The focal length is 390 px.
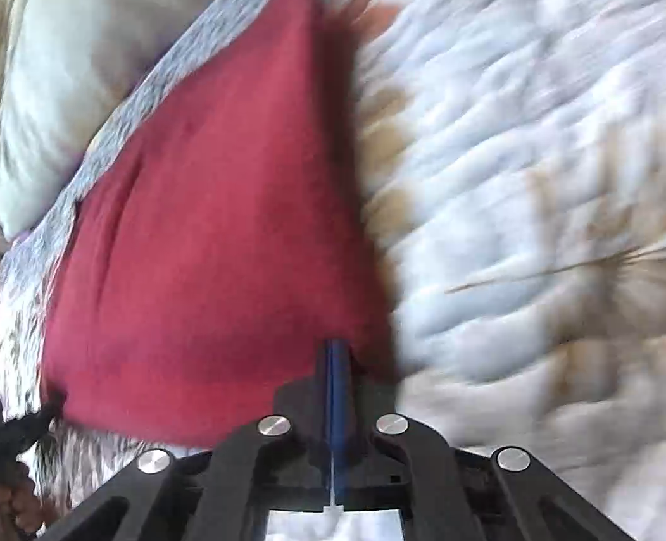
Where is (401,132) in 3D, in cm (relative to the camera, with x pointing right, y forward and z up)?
(2.6, 13.8, 5.2)

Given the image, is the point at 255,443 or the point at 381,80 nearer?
the point at 255,443

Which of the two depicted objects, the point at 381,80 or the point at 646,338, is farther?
the point at 381,80

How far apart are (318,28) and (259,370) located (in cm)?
17.3

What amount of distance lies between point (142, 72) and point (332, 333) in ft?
1.88

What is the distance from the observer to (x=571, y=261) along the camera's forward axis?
8.6 centimetres

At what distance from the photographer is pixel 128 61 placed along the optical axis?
1.504 feet

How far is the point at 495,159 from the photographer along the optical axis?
0.11m

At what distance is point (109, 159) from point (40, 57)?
0.779ft

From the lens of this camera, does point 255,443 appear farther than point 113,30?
No

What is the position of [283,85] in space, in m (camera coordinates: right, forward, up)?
(-0.023, 0.165, 0.085)

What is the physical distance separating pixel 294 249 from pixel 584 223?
0.09 m

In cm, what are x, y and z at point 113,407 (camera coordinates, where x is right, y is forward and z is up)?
(-15.8, 23.7, -10.1)

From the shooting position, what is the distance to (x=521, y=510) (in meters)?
0.05

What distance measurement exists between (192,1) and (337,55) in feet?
1.27

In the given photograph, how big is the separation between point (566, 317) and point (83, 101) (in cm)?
67.8

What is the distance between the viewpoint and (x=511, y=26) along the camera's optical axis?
10.9 cm

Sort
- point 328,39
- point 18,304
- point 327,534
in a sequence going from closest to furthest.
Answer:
1. point 327,534
2. point 328,39
3. point 18,304

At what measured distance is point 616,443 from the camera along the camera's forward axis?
69 millimetres

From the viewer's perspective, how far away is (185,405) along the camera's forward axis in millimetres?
171

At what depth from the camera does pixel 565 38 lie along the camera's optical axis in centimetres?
9.4

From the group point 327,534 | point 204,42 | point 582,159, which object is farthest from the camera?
point 204,42

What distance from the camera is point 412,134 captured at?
13.3cm
